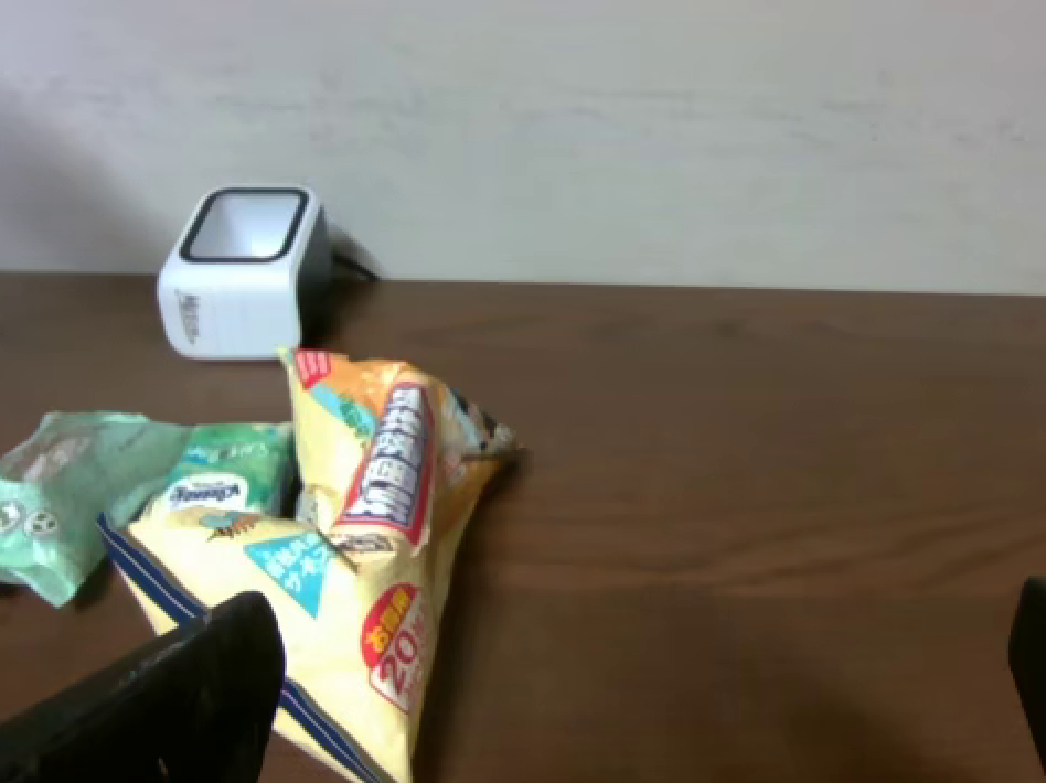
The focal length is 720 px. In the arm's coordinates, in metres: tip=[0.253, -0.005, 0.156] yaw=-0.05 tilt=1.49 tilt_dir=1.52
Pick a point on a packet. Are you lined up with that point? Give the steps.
Packet: pixel (14, 526)
Spot straight below the gripper: below the image
Offset right in the image ~ -0.252 m
Offset up in the image ~ 0.159 m
Image right, in the arm's axes = (cos(yaw), sin(yaw)) = (cos(-0.05), sin(-0.05)) = (0.999, -0.050)
Image up, in the arm's axes = (-sin(yaw), cos(yaw)) = (0.050, 0.999)
Move = offset right * image right + offset up * image up = -0.252 * (0.999, -0.050) + 0.159 * (0.050, 0.999) = (-0.244, 0.171) m
New position = tip + move = (0.253, -0.005) + (-0.244, 0.171) = (0.009, 0.166) m
Distance to move = sqrt((-0.244)**2 + 0.171**2) = 0.298 m
Lined up (within 0.02 m)? 0.298 >= 0.02, so no
